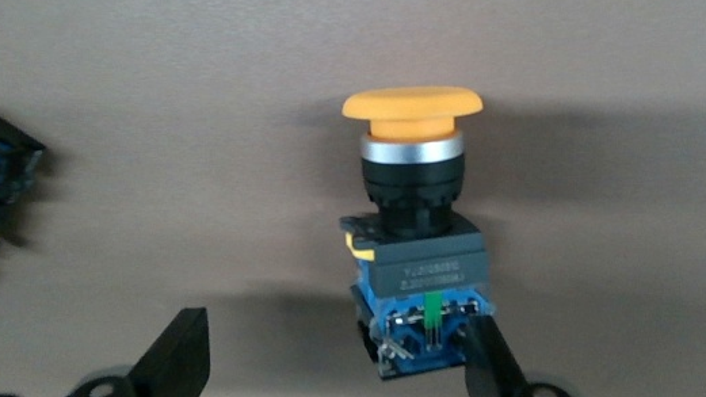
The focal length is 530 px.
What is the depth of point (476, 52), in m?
0.165
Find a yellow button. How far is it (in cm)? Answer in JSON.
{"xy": [401, 113], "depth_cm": 14.3}
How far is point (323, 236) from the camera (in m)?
0.180
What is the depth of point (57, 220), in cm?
18.7
